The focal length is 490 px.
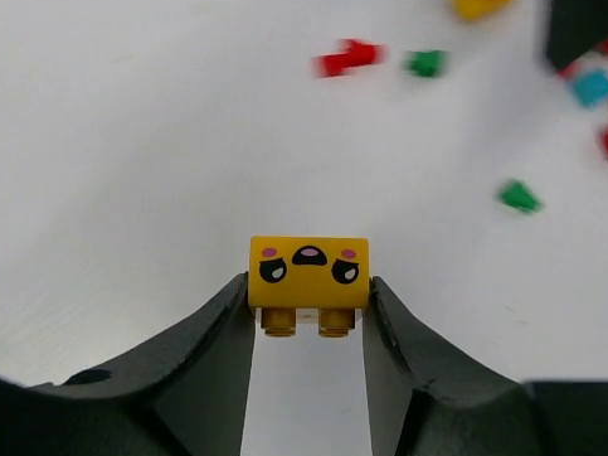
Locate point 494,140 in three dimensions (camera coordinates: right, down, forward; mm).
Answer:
(171, -79, 434)

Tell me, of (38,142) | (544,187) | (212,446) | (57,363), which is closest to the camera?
(212,446)

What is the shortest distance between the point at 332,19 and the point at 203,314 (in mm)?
387

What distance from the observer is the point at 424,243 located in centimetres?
39.5

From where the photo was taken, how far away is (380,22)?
1.460ft

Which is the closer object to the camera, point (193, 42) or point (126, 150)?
point (126, 150)

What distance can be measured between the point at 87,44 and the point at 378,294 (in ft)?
1.180

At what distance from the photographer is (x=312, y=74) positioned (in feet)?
1.367

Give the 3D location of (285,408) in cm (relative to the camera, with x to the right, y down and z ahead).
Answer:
(-1.3, 12.6, 34.4)

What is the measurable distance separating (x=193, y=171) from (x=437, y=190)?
0.199 m

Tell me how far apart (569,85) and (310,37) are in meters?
0.258

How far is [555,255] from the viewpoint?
415 mm

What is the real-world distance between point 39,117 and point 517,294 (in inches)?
15.55

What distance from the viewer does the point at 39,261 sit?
13.41 inches

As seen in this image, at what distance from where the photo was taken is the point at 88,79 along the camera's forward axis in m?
0.380

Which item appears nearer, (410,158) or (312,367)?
(312,367)

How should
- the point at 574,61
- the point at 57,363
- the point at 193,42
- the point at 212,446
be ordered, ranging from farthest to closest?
the point at 193,42
the point at 57,363
the point at 574,61
the point at 212,446

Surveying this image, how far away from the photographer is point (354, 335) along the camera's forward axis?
0.366 m

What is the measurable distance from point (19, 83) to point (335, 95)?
0.241 m

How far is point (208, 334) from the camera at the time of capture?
0.097m

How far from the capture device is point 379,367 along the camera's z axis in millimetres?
100

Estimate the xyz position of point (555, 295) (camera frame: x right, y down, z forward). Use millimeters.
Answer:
(213, 57, 405)

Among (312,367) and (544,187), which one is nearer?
(312,367)
